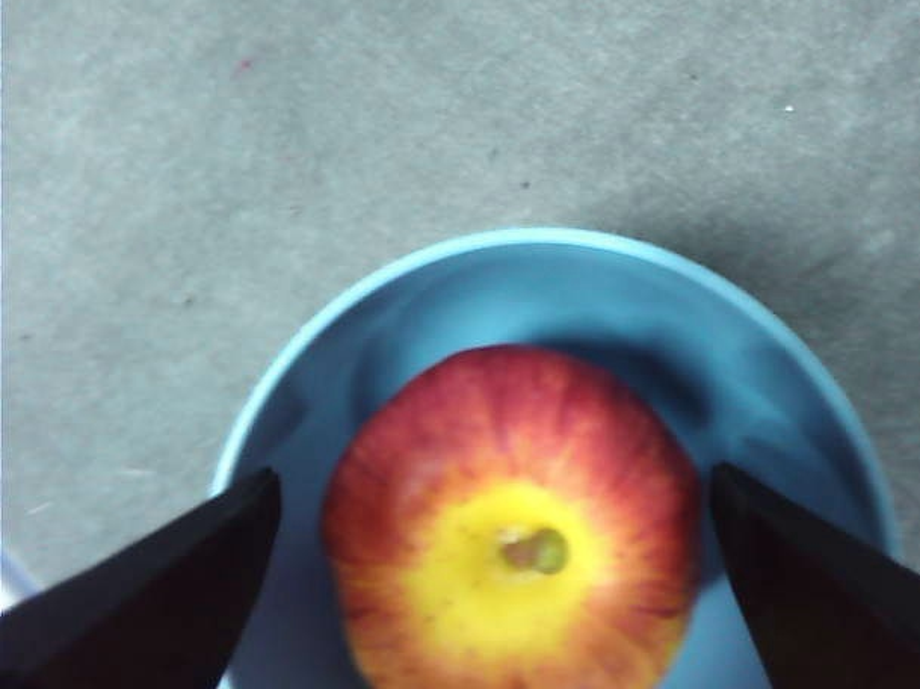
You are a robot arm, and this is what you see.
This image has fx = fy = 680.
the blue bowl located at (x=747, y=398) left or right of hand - Right
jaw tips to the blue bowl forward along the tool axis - 1.8cm
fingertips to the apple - 1.3cm
